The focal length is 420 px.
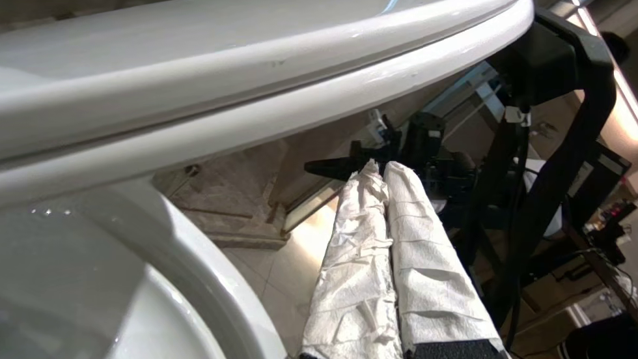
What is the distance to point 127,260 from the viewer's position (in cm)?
53.8

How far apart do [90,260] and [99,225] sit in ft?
0.147

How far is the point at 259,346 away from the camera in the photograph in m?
0.526

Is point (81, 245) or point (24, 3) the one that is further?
point (24, 3)

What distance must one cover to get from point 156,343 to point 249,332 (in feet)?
0.383

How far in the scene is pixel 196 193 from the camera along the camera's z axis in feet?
4.104

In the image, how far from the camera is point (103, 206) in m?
0.504

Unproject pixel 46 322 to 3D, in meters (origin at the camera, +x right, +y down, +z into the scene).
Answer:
(-0.317, 0.168, 0.498)

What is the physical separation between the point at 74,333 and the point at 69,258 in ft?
0.296

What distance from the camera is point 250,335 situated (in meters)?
0.530

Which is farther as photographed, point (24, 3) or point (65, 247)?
point (24, 3)

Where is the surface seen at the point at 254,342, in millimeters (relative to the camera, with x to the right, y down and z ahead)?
(-82, 207, 529)

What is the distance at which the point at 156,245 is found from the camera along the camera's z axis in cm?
53.0

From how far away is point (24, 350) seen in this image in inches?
18.91

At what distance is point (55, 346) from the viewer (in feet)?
1.619

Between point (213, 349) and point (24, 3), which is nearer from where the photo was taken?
point (213, 349)

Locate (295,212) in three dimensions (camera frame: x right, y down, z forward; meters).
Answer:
(-0.079, 0.114, 1.441)

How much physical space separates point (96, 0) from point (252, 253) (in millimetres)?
853

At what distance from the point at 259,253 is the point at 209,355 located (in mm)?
777

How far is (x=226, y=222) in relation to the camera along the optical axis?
1.242m

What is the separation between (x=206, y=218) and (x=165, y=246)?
67.0 cm
